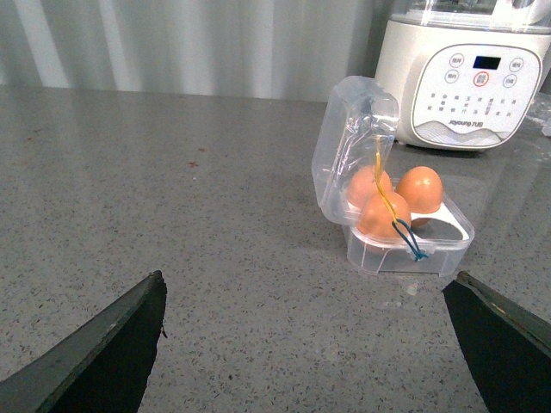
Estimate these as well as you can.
[request] dist the box at (x=405, y=249) to the spot at (x=234, y=234), in millimeters?
[reply] Approximately 147 mm.
[request] dist the spot at (x=362, y=323) to the spot at (x=25, y=132), in millimeters?
[reply] Approximately 551 mm.
[request] dist the spot at (x=238, y=282) to the spot at (x=298, y=397), in millimeters?
[reply] Approximately 97 mm.
[request] dist the spot at (x=427, y=157) to the spot at (x=219, y=153), in millimeters?
[reply] Approximately 299 mm.
